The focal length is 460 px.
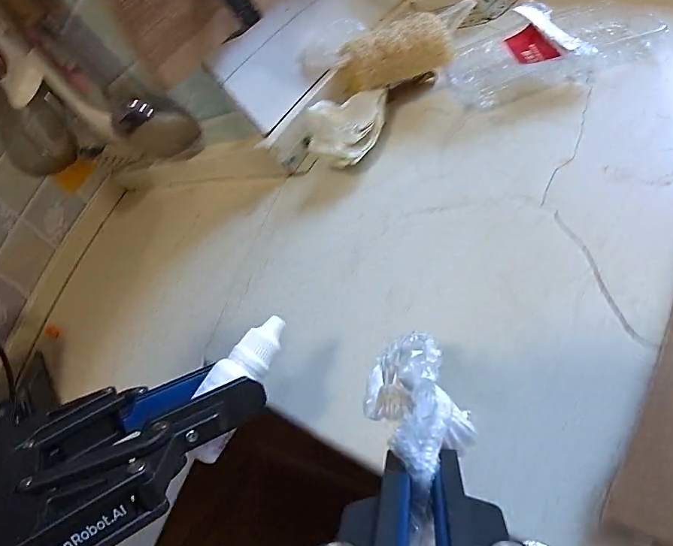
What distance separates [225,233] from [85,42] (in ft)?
0.875

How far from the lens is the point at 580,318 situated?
0.635ft

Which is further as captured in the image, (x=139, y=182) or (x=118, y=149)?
(x=139, y=182)

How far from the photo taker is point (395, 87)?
0.421 meters

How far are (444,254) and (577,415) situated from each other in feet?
0.407

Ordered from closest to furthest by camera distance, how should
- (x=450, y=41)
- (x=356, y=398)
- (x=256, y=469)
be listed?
(x=356, y=398), (x=450, y=41), (x=256, y=469)

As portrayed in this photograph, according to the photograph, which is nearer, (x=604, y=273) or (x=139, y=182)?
(x=604, y=273)

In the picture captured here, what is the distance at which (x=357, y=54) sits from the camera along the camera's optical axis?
1.131 ft

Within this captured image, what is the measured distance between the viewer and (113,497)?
12.2 centimetres

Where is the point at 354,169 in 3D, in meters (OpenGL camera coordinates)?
(0.013, 0.085, -0.370)

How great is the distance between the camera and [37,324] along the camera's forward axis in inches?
27.12

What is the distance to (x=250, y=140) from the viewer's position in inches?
16.69

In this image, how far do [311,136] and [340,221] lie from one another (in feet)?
0.351

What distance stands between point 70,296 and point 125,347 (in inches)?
12.53

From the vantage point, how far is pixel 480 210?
26.8 centimetres

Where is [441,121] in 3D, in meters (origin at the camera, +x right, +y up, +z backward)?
(0.079, 0.123, -0.348)

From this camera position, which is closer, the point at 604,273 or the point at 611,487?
the point at 611,487

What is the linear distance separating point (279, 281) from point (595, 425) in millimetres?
238

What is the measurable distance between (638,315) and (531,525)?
10.7 centimetres

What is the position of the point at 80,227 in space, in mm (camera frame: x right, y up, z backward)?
(-458, 94, -731)

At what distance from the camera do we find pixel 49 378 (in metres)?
0.549

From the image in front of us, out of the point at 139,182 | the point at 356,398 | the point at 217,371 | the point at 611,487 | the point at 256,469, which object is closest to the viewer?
the point at 611,487

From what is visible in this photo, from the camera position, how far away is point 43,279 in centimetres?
69.8
